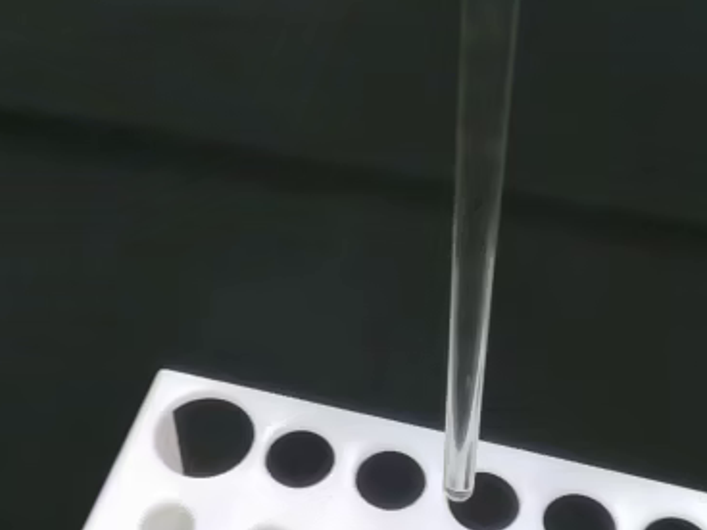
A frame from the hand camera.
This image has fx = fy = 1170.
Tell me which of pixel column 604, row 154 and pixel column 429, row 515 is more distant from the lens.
pixel column 604, row 154

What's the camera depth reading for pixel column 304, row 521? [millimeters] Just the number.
346

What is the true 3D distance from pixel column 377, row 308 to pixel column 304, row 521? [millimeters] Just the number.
174

